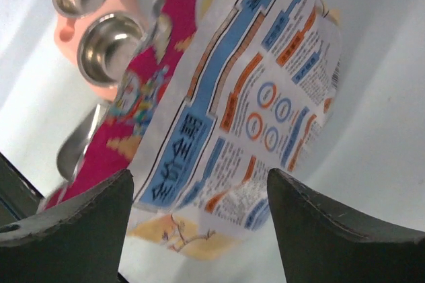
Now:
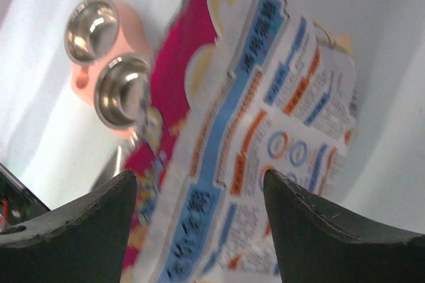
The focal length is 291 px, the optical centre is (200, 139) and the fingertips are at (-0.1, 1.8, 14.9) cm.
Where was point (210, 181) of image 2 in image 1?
[204, 109]
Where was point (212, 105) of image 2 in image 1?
[216, 32]
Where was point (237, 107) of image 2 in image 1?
[238, 43]
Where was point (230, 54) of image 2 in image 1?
out of view
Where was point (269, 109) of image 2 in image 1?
[265, 54]
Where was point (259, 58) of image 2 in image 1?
out of view
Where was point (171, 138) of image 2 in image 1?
[175, 54]
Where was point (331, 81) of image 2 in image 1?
[321, 44]
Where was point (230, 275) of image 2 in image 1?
[206, 216]
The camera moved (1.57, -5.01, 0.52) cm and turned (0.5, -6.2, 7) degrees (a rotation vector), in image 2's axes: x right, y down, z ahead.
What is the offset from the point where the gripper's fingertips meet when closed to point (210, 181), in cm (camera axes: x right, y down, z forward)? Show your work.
Same point in image 1: (204, 109)
Lens distortion: small
Without the rotation = (204, 109) rotated by (-0.5, 6.2, -7) degrees = (232, 109)
Parallax in y = 109 - 181 = -72 px
Pixels from centre = 109 - 139 = -30 px
Depth = (focal length × move down - pixels from centre × move ahead) / parallax = (291 × (-5.01) - (-30) × 0.52) / (-72) = (-1457.91 - (-15.6)) / (-72) = -1442.31 / (-72) = 20.0 cm
Right of the camera = (x - centre x) × depth / focal length = (210 - 200) × 20.0 / 291 = 0.7 cm
Down from the camera = (y - centre y) × depth / focal length = (181 - 139) × 20.0 / 291 = 2.9 cm
Offset = (right, down, depth) - fingertips = (0.7, 2.9, 20.0) - (-0.1, 1.8, 14.9) = (0.8, 1.1, 5.1) cm
Between the fingers? no
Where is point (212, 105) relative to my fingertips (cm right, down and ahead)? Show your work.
Same point in image 1: (216, 32)
Lens distortion: small
Without the rotation = (216, 32) rotated by (-0.5, 6.2, -7) degrees = (235, 31)
Parallax in y = 31 - 105 = -74 px
Pixels from centre = 31 - 139 = -108 px
Depth = (focal length × move down - pixels from centre × move ahead) / parallax = (291 × (-5.01) - (-108) × 0.52) / (-74) = (-1457.91 - (-56.16)) / (-74) = -1401.75 / (-74) = 18.9 cm
Right of the camera = (x - centre x) × depth / focal length = (212 - 200) × 18.9 / 291 = 0.8 cm
Down from the camera = (y - centre y) × depth / focal length = (105 - 139) × 18.9 / 291 = -2.2 cm
Offset = (right, down, depth) - fingertips = (0.8, -2.2, 18.9) - (-0.1, 1.8, 14.9) = (0.9, -4.0, 4.0) cm
Between the fingers? no
